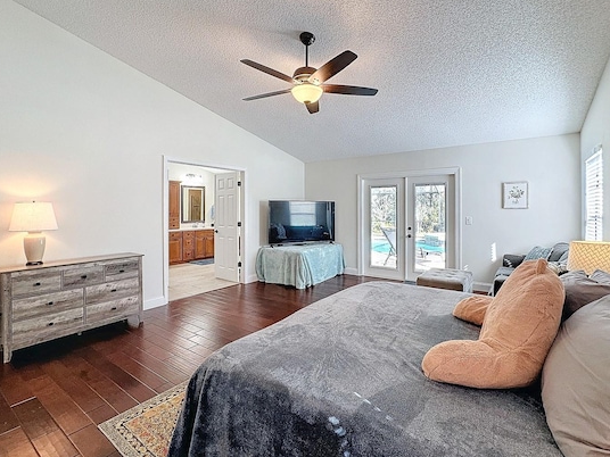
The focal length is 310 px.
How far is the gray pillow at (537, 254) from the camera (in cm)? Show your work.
Edges: (523, 260), (551, 247)
Physical span ≈ 41.8 cm
Span in the image = sqrt((551 - 523)^2 + (260 - 247)^2) = 31 px
Depth = focal length * physical span / span in the image = 310 * 41.8 / 31 = 418.0 cm
